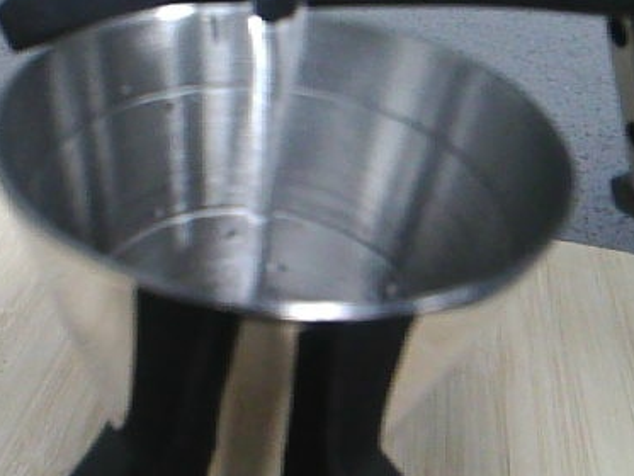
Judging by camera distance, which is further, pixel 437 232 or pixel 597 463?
pixel 597 463

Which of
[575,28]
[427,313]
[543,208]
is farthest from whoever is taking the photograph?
[575,28]

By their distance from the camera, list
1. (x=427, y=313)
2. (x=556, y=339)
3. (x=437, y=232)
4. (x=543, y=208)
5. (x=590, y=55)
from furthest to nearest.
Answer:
(x=590, y=55), (x=556, y=339), (x=437, y=232), (x=543, y=208), (x=427, y=313)

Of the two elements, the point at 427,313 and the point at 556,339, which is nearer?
the point at 427,313

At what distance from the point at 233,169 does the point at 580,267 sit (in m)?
0.204

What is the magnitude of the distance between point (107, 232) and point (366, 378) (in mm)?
55

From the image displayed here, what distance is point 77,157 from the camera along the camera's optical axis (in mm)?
106

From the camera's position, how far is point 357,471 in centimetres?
8.7

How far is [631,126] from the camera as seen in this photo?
0.118 metres

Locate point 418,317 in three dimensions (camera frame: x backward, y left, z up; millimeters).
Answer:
(-71, -8, -7)

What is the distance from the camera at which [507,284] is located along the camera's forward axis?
0.299ft

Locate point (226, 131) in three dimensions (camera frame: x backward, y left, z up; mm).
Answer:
(-124, 13, 16)

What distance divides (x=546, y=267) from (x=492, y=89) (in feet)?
0.659

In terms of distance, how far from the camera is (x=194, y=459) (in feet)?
0.263

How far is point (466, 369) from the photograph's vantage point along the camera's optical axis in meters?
0.251

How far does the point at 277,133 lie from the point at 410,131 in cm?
2.0

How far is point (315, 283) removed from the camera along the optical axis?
0.145 meters

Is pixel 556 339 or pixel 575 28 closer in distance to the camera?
pixel 556 339

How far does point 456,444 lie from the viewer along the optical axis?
0.227 meters

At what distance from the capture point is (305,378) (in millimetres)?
69

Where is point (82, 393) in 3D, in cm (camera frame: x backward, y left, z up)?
(-22.1, 6.3, -4.2)

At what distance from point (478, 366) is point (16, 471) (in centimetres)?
13.2
